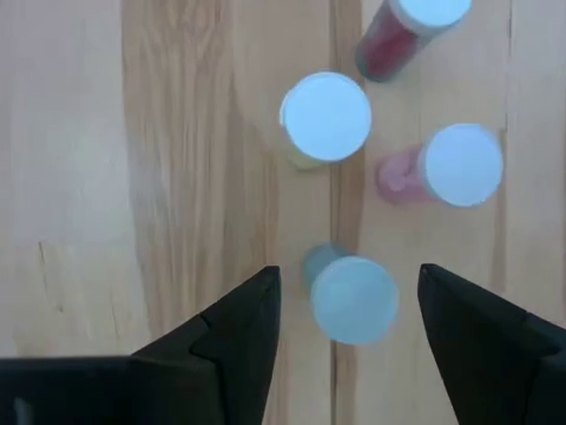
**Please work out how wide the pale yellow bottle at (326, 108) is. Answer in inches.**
1.0 inches

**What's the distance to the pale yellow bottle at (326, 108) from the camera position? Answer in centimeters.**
11.1 centimeters

